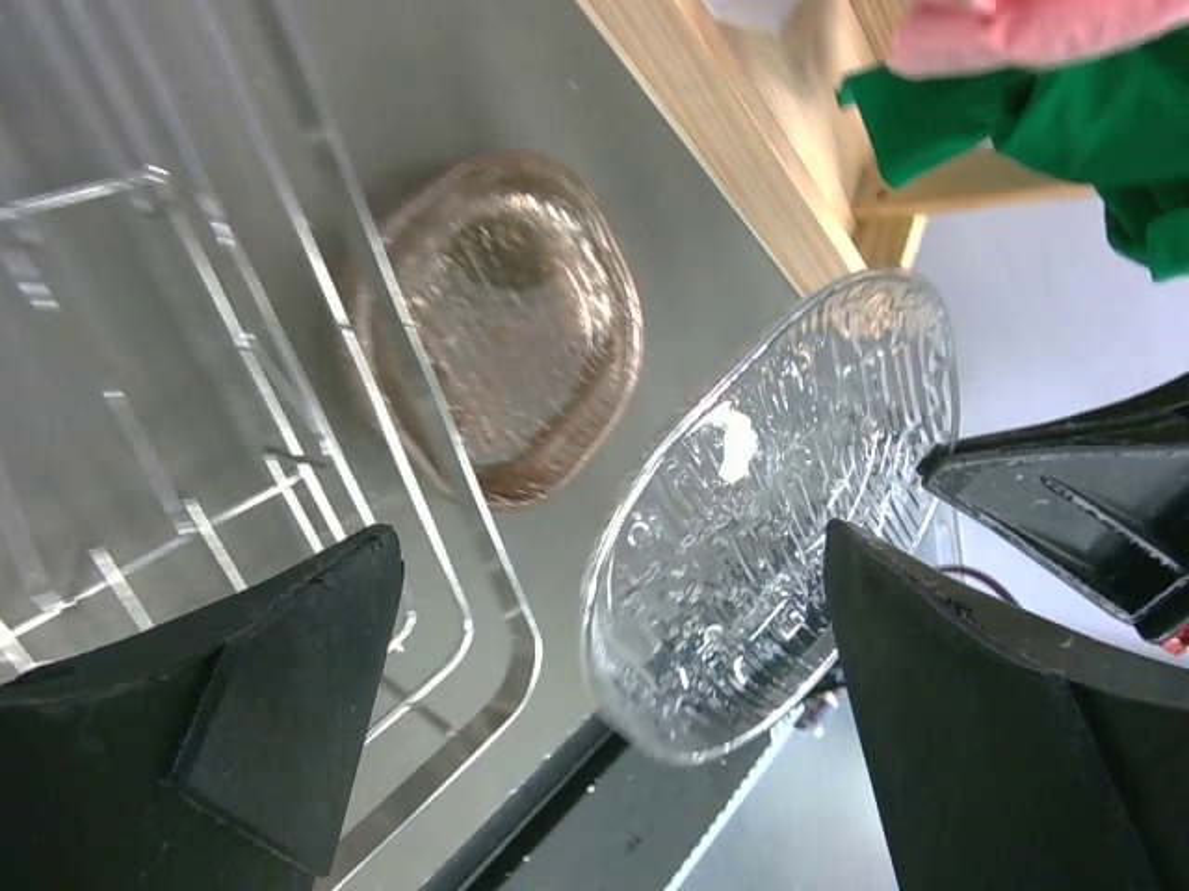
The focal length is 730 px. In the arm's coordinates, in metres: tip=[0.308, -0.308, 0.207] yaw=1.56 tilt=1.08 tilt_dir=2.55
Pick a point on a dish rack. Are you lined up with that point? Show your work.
Dish rack: at (179, 463)
Where the gripper would land if lowered straight down: (597, 538)
Error right in the image: about -0.031 m
Error up in the image: about 0.010 m
Image right, in the arm's axes = (cos(yaw), sin(yaw)) = (cos(1.56), sin(1.56)) = (0.011, 1.000)
Image up, in the arm's axes = (-sin(yaw), cos(yaw)) = (-1.000, 0.011)
Move = error right * image right + error up * image up = -0.031 * (0.011, 1.000) + 0.010 * (-1.000, 0.011) = (-0.010, -0.031) m
New position = tip + move = (0.308, -0.308) + (-0.010, -0.031) = (0.298, -0.339) m
Distance to move = sqrt((-0.010)^2 + (-0.031)^2) = 0.033 m
Lined up (within 0.02 m)? 0.033 >= 0.02, so no
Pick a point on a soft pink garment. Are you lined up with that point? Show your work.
Soft pink garment: at (948, 38)
Where the gripper would land if lowered straight down: (597, 538)
Error right in the image: about 0.202 m
Error up in the image: about 0.176 m
Image right, in the arm's axes = (cos(yaw), sin(yaw)) = (cos(1.56), sin(1.56)) = (0.011, 1.000)
Image up, in the arm's axes = (-sin(yaw), cos(yaw)) = (-1.000, 0.011)
Move = error right * image right + error up * image up = 0.202 * (0.011, 1.000) + 0.176 * (-1.000, 0.011) = (-0.174, 0.204) m
New position = tip + move = (0.308, -0.308) + (-0.174, 0.204) = (0.134, -0.104) m
Distance to move = sqrt((-0.174)^2 + 0.204^2) = 0.268 m
Lined up (within 0.02 m)? 0.268 >= 0.02, so no
